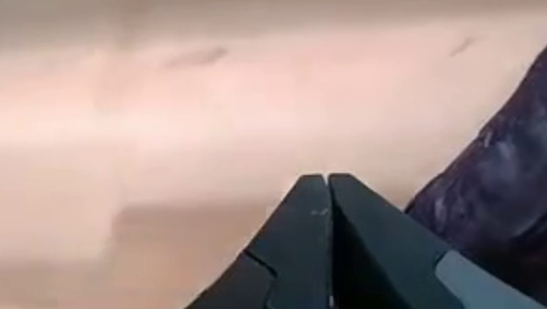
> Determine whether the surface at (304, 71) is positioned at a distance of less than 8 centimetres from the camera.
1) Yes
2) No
2
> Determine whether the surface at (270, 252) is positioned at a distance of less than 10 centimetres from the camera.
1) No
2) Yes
2
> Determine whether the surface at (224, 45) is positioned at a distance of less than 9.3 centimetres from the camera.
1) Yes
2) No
2
